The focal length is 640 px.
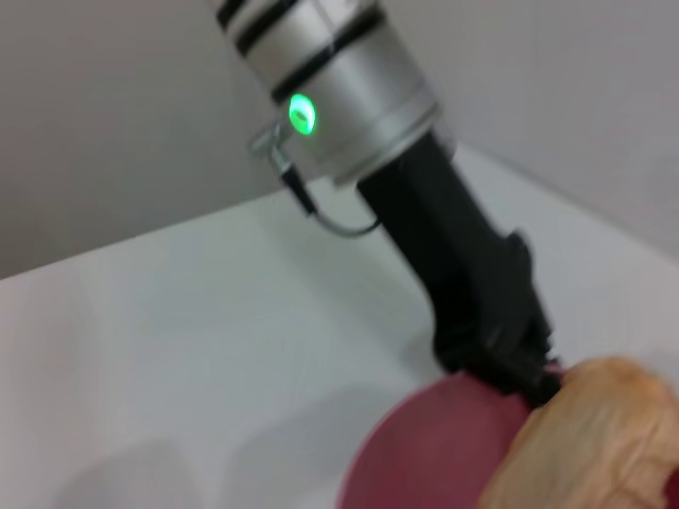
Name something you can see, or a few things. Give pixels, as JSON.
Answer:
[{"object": "bread", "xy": [594, 446]}, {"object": "bowl", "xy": [424, 457]}]

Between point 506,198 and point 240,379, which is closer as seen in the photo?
point 240,379

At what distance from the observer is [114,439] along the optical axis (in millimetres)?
413

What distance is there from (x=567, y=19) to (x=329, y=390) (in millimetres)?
354

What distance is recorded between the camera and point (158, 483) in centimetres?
38.0

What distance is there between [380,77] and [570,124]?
1.188 ft

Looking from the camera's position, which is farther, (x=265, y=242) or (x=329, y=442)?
(x=265, y=242)

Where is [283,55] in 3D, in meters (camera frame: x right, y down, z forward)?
(-0.025, -0.079, 0.253)

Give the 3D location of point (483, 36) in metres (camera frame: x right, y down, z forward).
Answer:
(0.133, -0.214, 0.630)

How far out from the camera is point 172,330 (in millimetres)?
501

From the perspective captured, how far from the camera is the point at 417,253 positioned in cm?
27.7

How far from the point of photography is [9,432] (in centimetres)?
42.6

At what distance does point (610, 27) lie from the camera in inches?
19.33

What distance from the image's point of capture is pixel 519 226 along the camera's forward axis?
0.58 metres

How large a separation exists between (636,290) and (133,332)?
0.39m

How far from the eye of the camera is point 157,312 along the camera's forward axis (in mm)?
523

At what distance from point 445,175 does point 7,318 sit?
427 mm
